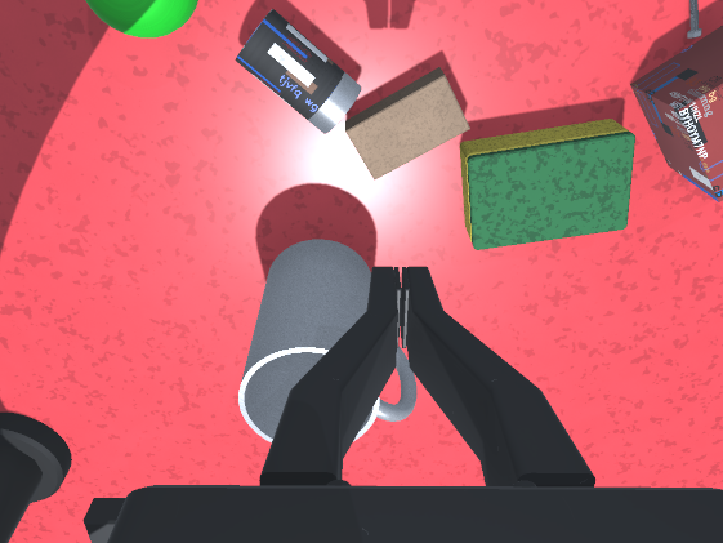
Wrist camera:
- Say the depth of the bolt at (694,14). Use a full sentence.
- The camera sees the bolt at (694,14) at a depth of 30.1 cm.
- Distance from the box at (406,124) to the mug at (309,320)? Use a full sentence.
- distance from the mug at (309,320) to the box at (406,124) is roughly 12.1 cm
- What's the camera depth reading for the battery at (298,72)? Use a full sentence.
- The battery at (298,72) has a depth from the camera of 28.6 cm.
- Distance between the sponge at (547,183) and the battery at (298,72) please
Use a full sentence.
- The sponge at (547,183) and the battery at (298,72) sit about 15.2 cm from each other.
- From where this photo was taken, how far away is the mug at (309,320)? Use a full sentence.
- The estimated depth of the mug at (309,320) from the camera is 29.4 cm.
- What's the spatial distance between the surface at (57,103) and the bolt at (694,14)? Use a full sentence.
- A straight line from the surface at (57,103) to the bolt at (694,14) would be 35.9 cm long.
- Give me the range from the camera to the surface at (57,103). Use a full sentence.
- The surface at (57,103) appears at a camera distance of 32.5 cm.
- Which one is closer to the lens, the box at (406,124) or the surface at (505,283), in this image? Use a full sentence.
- Of the box at (406,124) and the surface at (505,283), the shallower in depth is the box at (406,124).
